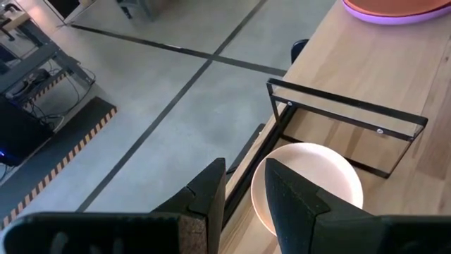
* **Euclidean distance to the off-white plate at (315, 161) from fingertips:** 14.7in
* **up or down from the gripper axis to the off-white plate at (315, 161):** down
